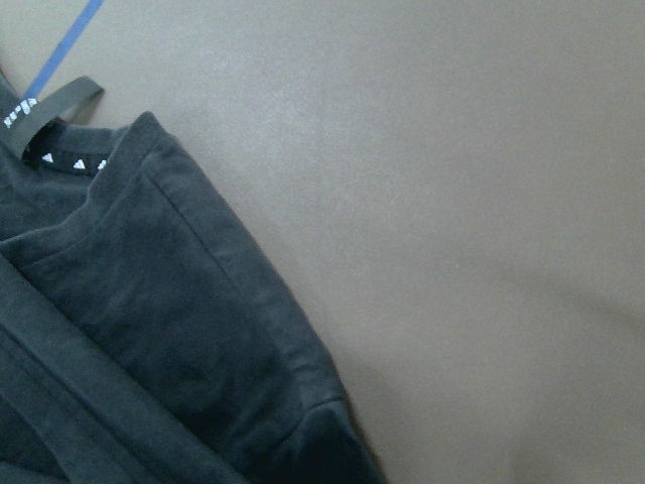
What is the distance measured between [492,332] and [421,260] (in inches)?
1.31

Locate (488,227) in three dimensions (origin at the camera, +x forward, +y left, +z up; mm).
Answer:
(162, -57, 5)

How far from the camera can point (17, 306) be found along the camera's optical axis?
20.3 cm

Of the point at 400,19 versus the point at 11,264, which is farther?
the point at 11,264

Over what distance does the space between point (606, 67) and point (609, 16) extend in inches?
0.81

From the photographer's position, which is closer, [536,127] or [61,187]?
[536,127]

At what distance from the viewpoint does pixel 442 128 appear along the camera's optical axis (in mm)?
176

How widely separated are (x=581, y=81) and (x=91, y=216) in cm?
20.6

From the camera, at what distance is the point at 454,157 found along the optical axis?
172 millimetres

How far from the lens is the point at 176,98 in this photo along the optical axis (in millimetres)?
222

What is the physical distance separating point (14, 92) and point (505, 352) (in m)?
0.277

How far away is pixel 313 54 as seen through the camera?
0.204 metres

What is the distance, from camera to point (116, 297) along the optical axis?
0.199m

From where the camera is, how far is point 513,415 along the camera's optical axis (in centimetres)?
14.5

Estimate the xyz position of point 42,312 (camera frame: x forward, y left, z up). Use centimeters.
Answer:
(20.0, 12.1, -3.1)

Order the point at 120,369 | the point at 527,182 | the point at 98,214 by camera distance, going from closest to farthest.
the point at 527,182
the point at 120,369
the point at 98,214

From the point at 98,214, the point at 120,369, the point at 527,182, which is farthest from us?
the point at 98,214

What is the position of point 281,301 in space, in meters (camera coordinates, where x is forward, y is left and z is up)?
(0.173, 0.016, -0.023)

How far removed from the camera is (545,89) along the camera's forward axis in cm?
16.7

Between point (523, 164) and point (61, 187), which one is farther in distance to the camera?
point (61, 187)

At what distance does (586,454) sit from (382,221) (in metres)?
0.097

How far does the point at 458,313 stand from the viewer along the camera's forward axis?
158mm

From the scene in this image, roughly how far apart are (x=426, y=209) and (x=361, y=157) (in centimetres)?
3.4
